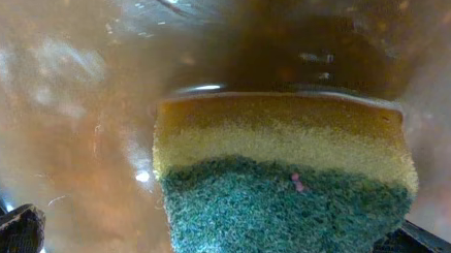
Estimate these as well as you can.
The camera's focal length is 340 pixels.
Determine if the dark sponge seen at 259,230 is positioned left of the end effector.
no

